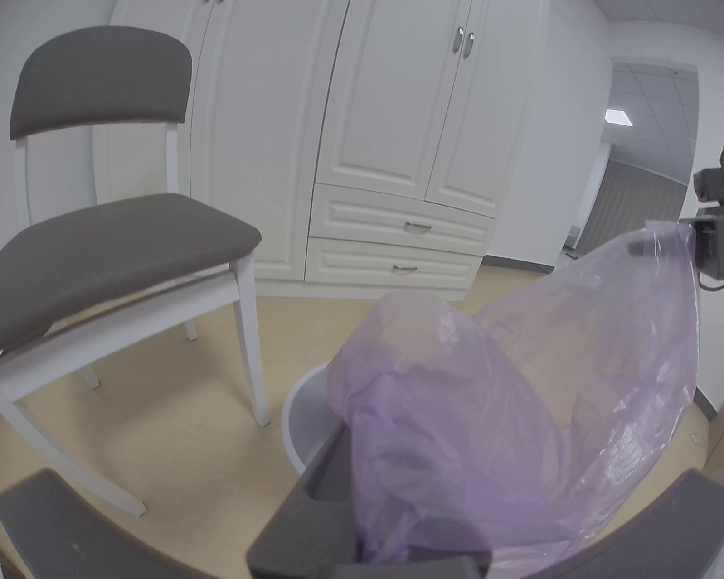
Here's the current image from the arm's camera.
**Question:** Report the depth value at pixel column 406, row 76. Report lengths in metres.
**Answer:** approximately 0.571 metres

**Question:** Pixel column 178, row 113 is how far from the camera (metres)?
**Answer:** approximately 0.339 metres

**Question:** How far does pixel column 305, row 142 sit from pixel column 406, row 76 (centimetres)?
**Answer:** approximately 38.8 centimetres

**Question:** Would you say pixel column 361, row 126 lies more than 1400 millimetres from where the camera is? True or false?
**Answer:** false

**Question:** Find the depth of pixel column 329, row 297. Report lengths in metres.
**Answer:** approximately 0.961 metres

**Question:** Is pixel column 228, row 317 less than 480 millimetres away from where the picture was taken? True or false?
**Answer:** false

